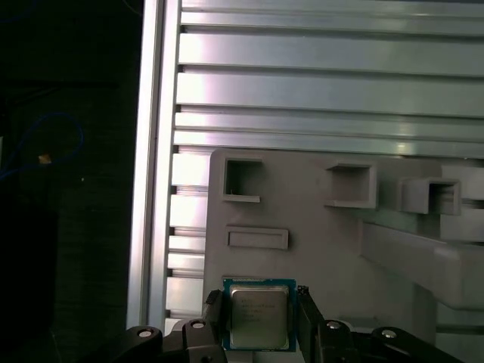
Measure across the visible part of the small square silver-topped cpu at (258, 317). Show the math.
Actual size ≈ 2.7 cm
Opposite edges: (231, 317), (286, 317)
Apparent size = 286 − 231 = 55 px
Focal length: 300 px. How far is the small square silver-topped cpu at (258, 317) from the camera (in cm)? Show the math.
Distance = focal length × actual size / apparent size = 300 × 2.7 / 55 = 14.7 cm
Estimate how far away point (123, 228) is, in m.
1.141
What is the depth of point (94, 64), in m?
1.169
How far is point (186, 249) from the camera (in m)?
0.289
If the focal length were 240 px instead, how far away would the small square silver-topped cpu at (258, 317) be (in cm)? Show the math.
Distance = focal length × actual size / apparent size = 240 × 2.7 / 55 = 11.8 cm
